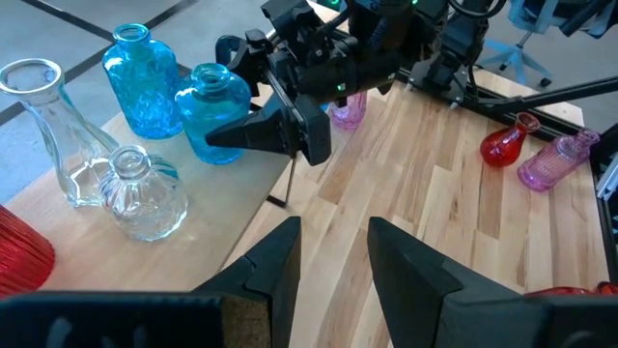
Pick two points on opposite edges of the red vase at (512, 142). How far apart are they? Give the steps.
Actual size ≈ 5.2 cm
Opposite edges: (500, 130), (521, 150)
Size in pixels = √((521 − 500)² + (150 − 130)²) = 29 px
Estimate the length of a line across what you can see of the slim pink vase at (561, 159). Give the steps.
Actual size ≈ 5.6 cm
Opposite edges: (549, 144), (570, 171)
Size in pixels = √((570 − 549)² + (171 − 144)²) = 34 px
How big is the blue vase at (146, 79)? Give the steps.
Actual size ≈ 10.9 cm
Opposite edges: (123, 25), (171, 135)
Size in pixels = √((171 − 123)² + (135 − 25)²) = 120 px
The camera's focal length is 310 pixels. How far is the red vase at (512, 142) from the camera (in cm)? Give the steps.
Depth = focal length × actual size ÷ size in pixels = 310 × 5.2 ÷ 29 = 55.6 cm
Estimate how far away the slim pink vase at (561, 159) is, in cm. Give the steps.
Depth = focal length × actual size ÷ size in pixels = 310 × 5.6 ÷ 34 = 51.1 cm
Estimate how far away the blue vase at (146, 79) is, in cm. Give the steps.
Depth = focal length × actual size ÷ size in pixels = 310 × 10.9 ÷ 120 = 28.2 cm
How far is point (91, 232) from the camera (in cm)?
27.3
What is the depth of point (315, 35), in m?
0.255
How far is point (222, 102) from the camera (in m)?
0.279
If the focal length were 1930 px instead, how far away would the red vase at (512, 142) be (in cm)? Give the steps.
Depth = focal length × actual size ÷ size in pixels = 1930 × 5.2 ÷ 29 = 346.1 cm
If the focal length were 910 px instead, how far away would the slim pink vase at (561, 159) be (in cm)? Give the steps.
Depth = focal length × actual size ÷ size in pixels = 910 × 5.6 ÷ 34 = 149.9 cm
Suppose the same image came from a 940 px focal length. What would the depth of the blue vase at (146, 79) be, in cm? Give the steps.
Depth = focal length × actual size ÷ size in pixels = 940 × 10.9 ÷ 120 = 85.4 cm
